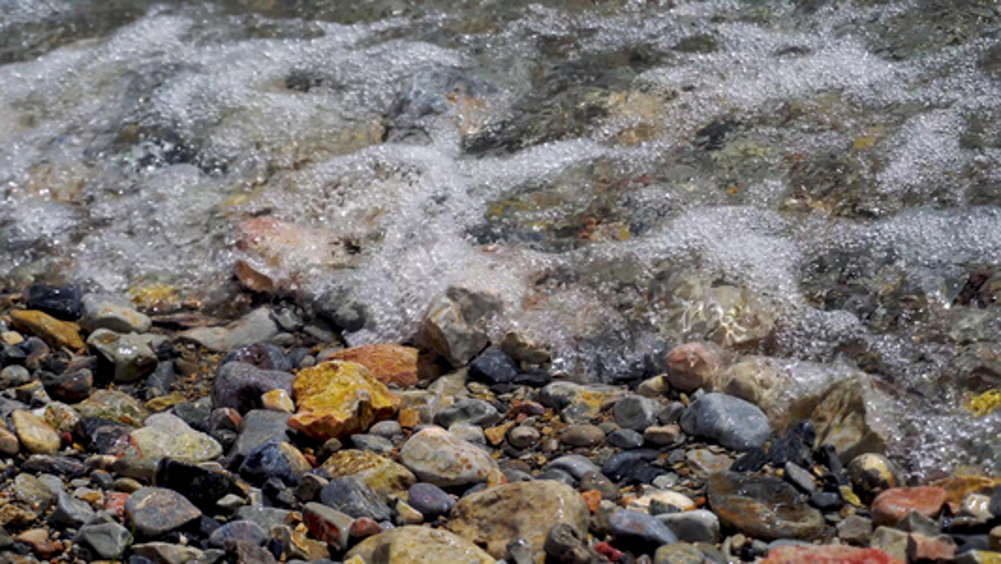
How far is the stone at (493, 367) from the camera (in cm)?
340.4
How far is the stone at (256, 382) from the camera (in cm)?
325.0
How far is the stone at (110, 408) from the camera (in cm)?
322.4
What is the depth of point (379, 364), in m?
3.48
